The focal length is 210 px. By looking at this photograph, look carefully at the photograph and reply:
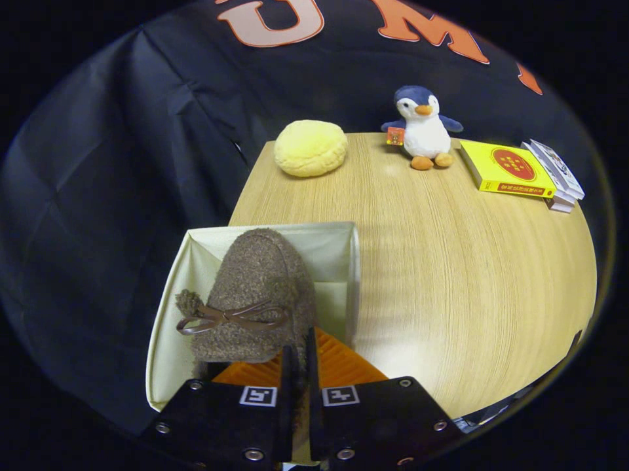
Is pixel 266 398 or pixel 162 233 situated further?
pixel 162 233

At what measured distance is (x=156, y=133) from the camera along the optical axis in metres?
0.550

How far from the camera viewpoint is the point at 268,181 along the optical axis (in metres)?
0.528

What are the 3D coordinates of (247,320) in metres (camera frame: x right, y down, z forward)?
(-0.041, 0.060, 0.119)

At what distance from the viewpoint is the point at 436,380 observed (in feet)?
0.678

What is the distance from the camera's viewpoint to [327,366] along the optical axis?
93 mm

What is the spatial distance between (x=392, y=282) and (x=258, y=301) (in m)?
0.249

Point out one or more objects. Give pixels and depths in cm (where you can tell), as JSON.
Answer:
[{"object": "yellow round cushion", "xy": [310, 148], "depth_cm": 41.5}, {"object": "yellow book", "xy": [507, 171]}, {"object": "plush penguin", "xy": [423, 127], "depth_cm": 37.6}, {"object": "fuzzy brown shoe", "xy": [256, 288], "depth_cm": 14.1}, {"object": "wooden table", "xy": [450, 274], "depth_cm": 30.2}, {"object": "open cream storage box", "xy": [344, 261]}]

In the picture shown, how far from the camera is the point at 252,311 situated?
0.124 m

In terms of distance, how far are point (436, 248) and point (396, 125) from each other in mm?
327

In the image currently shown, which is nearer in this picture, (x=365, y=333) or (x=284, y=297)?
(x=284, y=297)

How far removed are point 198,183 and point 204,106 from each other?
1.259 ft

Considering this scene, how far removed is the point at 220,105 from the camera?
2.105ft

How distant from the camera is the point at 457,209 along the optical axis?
36.9 cm

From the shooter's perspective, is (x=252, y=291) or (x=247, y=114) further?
(x=247, y=114)

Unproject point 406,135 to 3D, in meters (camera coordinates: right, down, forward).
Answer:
(0.216, -0.265, 0.414)

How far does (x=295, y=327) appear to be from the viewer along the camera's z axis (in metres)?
0.128

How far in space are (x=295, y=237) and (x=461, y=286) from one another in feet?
0.942
